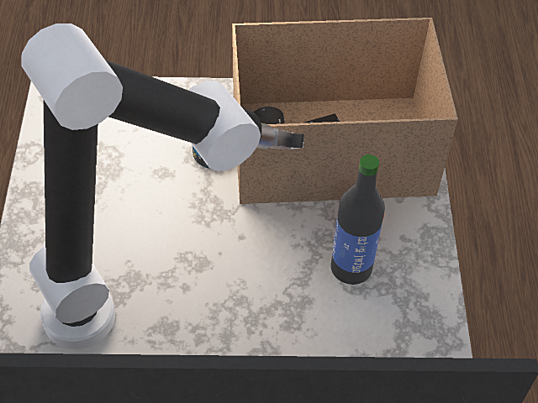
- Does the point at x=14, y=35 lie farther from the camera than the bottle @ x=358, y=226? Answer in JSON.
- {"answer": true}
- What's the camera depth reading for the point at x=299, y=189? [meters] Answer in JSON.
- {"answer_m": 1.75}
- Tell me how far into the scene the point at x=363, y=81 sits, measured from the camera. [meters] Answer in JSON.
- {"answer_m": 1.89}
